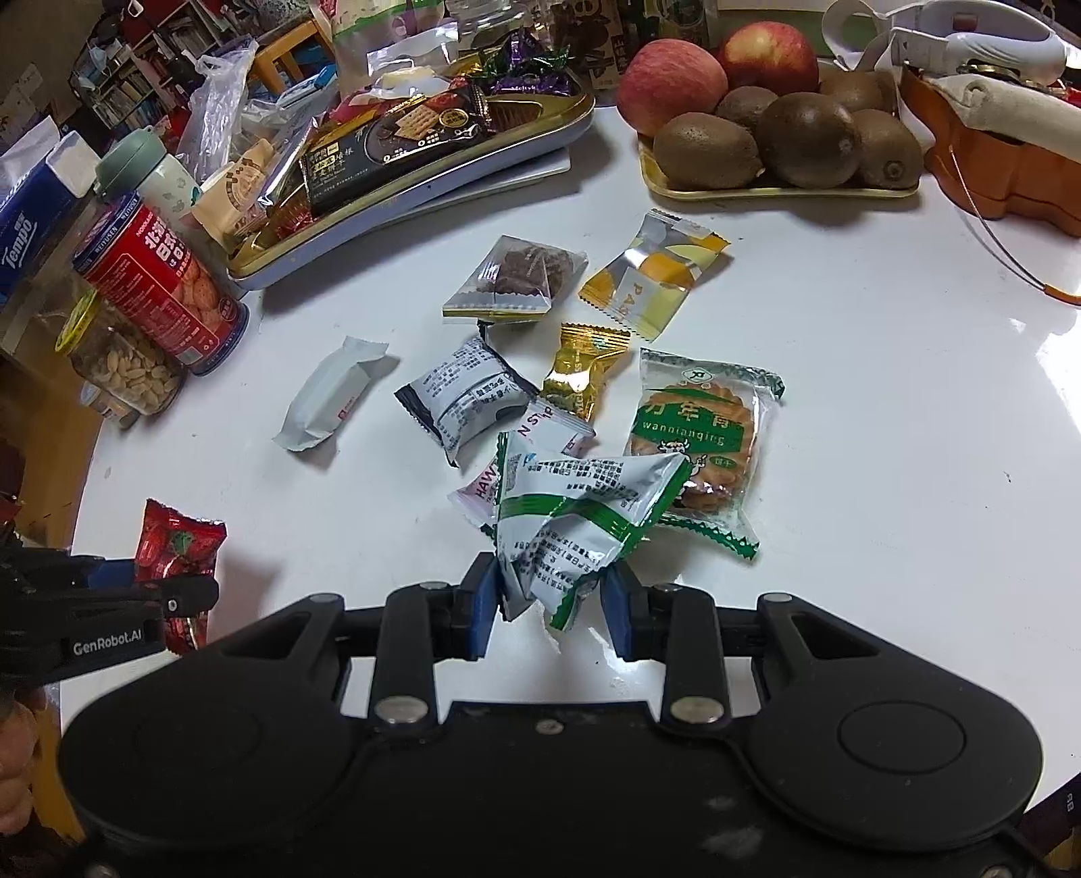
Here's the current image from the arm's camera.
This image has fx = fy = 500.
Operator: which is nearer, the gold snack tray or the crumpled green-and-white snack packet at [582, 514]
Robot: the crumpled green-and-white snack packet
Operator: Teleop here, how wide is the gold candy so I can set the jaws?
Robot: 26mm
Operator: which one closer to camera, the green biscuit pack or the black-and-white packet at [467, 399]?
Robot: the green biscuit pack
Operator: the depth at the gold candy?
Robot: 226mm
